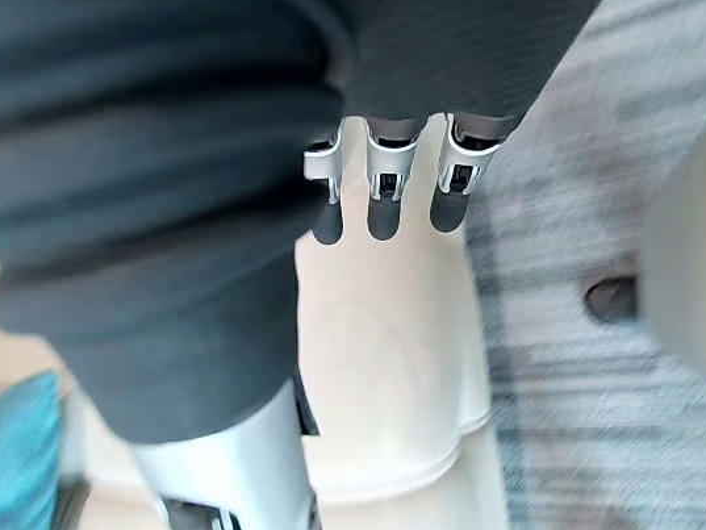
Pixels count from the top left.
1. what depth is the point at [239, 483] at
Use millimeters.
About 71mm.
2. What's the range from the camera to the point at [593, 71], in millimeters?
About 551mm.
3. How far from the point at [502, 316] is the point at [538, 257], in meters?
About 0.099m.
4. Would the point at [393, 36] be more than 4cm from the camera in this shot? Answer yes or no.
Yes.
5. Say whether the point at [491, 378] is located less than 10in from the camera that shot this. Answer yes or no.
No.
